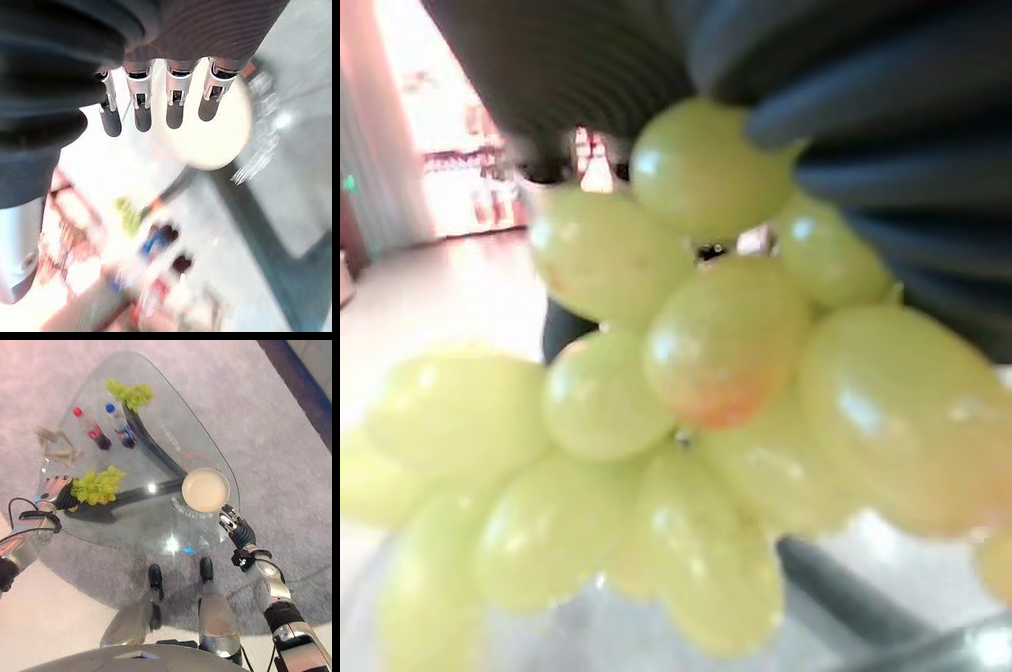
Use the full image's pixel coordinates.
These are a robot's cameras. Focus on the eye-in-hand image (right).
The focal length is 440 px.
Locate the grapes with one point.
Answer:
(699, 406)

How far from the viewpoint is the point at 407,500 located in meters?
0.086

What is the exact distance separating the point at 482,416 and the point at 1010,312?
0.089 meters

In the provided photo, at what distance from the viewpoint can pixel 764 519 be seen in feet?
0.286

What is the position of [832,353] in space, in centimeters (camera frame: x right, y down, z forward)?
(2.6, 0.3, 7.4)

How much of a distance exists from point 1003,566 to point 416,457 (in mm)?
122

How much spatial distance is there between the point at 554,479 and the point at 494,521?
14 millimetres

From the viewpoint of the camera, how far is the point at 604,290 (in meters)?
0.082

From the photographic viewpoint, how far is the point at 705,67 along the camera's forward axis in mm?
63

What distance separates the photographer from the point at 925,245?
0.062 metres

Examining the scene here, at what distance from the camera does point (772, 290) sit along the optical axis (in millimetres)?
77

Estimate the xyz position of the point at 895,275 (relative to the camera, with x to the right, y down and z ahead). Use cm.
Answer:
(3.6, -1.0, 7.3)

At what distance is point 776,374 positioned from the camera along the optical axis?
77mm

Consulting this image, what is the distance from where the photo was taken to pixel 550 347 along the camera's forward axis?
0.113 m

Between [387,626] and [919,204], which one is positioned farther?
[387,626]

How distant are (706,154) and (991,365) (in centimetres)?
5.7

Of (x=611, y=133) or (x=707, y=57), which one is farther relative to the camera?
(x=611, y=133)
